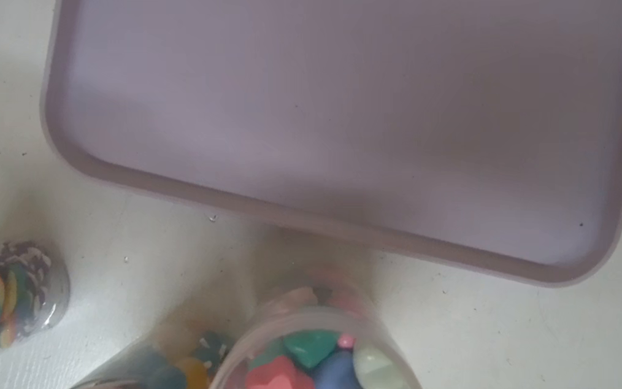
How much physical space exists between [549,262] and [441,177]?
0.074 metres

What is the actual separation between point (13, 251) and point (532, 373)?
0.282m

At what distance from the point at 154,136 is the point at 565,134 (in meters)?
0.221

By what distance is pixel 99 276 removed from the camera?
0.226 metres

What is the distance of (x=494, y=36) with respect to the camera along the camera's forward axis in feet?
0.743

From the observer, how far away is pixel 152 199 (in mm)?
227

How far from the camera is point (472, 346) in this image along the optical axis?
0.735ft

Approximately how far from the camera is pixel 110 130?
0.226 meters

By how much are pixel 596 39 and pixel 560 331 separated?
0.488 feet

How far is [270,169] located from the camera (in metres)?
0.225

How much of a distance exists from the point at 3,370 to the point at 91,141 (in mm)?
131

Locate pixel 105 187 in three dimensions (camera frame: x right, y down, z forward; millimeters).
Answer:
(-112, -3, 227)

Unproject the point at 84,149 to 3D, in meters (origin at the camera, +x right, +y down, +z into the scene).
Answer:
(-0.122, -0.022, 0.226)

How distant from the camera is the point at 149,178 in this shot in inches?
8.87

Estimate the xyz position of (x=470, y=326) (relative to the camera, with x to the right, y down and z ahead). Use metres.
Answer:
(0.089, 0.070, 0.224)

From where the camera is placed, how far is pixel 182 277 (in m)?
0.226

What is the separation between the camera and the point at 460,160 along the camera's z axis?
224mm

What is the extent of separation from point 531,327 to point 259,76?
0.198 m
